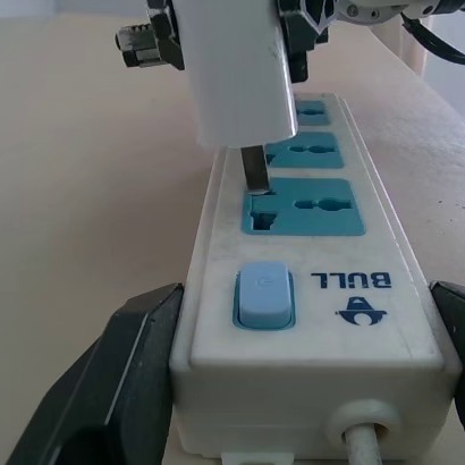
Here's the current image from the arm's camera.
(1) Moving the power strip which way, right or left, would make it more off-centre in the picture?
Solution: Right
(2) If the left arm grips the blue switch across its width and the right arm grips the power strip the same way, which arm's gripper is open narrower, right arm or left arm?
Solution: Left arm
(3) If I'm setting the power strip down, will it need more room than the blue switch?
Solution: Yes
